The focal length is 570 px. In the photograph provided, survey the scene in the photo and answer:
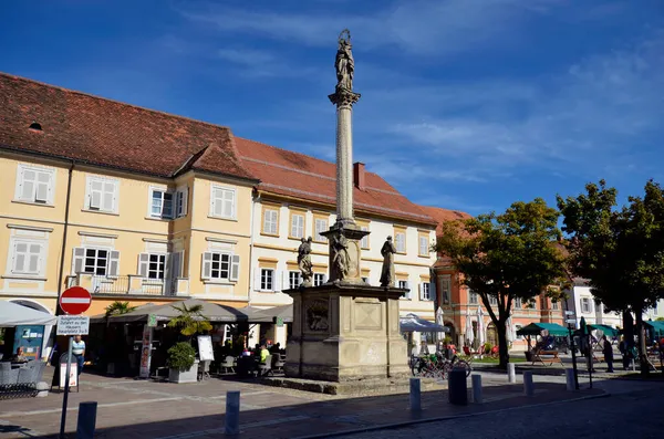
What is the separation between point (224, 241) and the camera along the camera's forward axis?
30.5 meters

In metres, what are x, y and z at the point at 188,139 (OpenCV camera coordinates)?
(-8.67, -4.82, 34.31)

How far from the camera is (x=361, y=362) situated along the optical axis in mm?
16125

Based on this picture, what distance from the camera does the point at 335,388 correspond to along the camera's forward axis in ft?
48.5

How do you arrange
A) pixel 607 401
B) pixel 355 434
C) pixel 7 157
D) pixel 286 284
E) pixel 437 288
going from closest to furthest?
1. pixel 355 434
2. pixel 607 401
3. pixel 7 157
4. pixel 286 284
5. pixel 437 288

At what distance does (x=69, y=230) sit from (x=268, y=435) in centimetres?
2176

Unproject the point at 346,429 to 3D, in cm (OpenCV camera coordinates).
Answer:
(26, 367, 991)

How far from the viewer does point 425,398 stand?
48.6 feet

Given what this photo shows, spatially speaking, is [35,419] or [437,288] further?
[437,288]

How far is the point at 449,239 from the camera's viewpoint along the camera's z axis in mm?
28297

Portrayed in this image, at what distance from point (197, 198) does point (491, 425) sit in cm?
2191

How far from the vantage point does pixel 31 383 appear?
1514 centimetres

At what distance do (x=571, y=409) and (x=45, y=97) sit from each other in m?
29.4

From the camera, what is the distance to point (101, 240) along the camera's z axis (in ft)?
93.4

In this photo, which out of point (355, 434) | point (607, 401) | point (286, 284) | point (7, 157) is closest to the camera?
point (355, 434)

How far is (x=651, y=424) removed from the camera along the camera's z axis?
11016mm

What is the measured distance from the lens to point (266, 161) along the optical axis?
37188mm

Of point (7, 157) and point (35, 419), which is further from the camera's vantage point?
point (7, 157)

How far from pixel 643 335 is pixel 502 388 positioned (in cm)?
1006

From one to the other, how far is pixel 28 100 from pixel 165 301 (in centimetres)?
1292

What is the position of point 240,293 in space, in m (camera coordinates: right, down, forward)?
(-4.97, 4.04, 30.88)

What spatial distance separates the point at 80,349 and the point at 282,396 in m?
7.51

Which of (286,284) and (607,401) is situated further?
(286,284)
